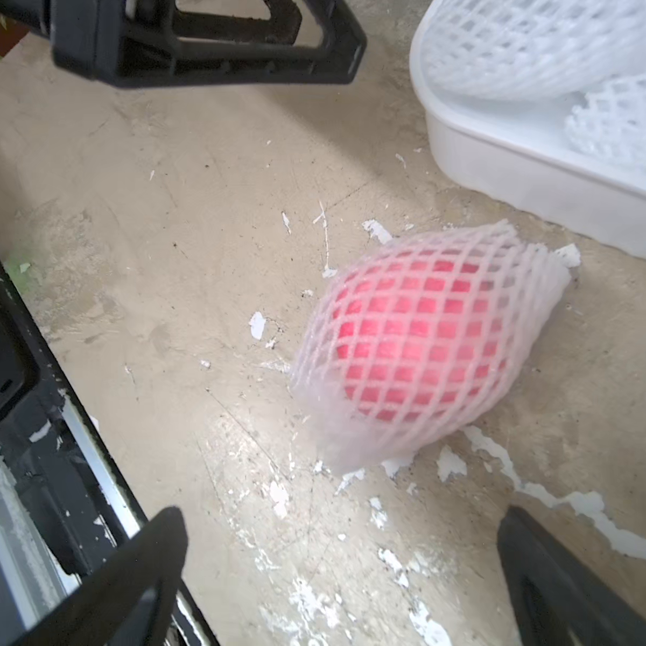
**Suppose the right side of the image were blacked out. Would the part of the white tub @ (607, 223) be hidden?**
yes

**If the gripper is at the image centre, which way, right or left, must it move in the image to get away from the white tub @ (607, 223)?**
left

